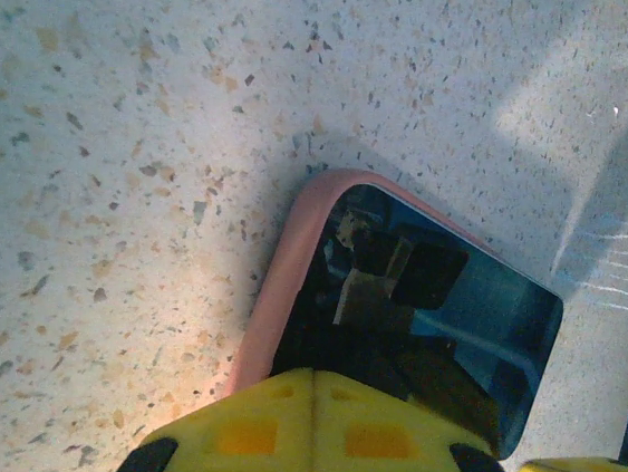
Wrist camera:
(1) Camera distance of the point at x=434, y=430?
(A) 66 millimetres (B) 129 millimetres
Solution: A
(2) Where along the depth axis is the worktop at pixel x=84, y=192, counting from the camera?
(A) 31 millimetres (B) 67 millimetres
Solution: B
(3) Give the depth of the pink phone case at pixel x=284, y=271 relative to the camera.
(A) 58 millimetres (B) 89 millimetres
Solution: B
